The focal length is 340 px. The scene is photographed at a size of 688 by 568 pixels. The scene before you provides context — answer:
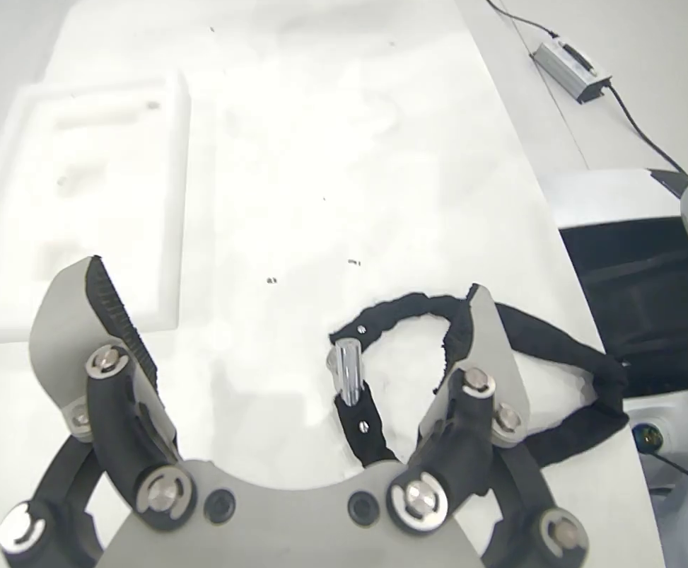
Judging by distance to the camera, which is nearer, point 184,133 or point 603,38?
point 184,133

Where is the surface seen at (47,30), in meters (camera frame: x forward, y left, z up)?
(1.211, 1.308, 1.138)

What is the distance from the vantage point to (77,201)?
29.2 centimetres

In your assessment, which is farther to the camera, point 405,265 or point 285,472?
point 405,265

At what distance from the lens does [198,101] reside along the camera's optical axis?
387 millimetres

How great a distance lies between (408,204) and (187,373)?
0.882ft

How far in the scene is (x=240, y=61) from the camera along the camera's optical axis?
0.414 meters

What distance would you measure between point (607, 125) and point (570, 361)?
1.355 meters

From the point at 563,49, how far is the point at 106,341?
170.8 centimetres

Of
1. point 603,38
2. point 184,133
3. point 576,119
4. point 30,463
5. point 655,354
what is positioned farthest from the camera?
point 603,38

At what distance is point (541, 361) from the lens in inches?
12.36

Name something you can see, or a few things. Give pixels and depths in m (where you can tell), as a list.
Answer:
- black fabric-sleeved chain lock (568,357)
- white moulded foam tray (129,201): 0.295 m

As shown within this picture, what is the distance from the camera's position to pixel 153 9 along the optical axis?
44.2cm

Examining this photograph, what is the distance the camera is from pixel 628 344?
65.0cm

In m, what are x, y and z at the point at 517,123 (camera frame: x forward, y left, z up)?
(1.201, -0.595, 0.549)

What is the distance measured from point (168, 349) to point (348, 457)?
0.580 feet

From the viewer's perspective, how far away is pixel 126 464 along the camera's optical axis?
0.063m

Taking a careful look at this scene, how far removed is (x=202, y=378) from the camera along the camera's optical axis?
27.9cm
